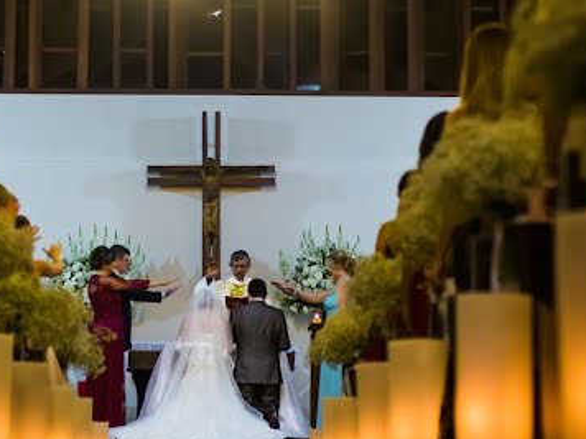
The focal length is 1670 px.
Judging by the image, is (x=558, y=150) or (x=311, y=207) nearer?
(x=558, y=150)

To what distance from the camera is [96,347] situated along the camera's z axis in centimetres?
669

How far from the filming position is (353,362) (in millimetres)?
7084

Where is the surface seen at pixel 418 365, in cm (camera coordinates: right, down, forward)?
(33, 39, 445)

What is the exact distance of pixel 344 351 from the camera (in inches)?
260

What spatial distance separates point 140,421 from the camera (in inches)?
433

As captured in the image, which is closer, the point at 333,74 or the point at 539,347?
the point at 539,347

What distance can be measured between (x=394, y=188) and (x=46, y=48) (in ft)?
10.0

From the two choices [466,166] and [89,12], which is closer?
[466,166]

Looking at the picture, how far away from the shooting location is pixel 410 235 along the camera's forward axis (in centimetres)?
507

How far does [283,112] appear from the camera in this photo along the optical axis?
44.1ft

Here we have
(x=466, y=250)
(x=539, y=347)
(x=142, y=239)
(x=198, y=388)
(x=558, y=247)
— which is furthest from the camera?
(x=142, y=239)

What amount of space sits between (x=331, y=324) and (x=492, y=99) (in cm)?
191

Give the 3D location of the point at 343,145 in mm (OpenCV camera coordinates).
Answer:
(403, -595, 13393)

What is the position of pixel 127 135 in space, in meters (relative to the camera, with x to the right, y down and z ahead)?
(-1.33, -0.67, 13.31)

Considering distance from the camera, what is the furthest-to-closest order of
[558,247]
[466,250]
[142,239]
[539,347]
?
[142,239] > [466,250] > [539,347] > [558,247]

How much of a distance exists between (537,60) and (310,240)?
9963 mm

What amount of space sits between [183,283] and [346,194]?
1488mm

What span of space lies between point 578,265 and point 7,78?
35.9ft

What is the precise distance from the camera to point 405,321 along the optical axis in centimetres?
586

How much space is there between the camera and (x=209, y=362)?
11.3 m

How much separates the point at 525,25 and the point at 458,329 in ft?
2.18

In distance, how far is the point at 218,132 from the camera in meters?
13.1
